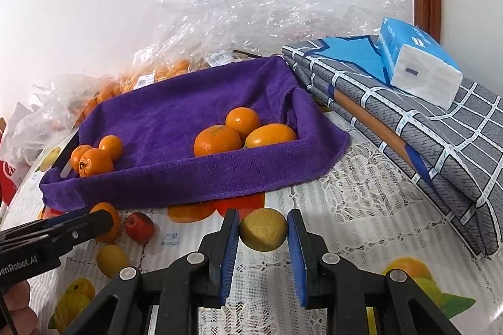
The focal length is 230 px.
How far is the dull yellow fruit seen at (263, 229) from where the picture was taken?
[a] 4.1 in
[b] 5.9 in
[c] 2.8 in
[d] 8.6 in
a
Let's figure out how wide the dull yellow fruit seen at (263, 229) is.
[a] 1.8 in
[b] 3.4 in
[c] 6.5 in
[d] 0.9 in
d
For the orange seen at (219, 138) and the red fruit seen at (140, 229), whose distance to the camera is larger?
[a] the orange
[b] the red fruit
a
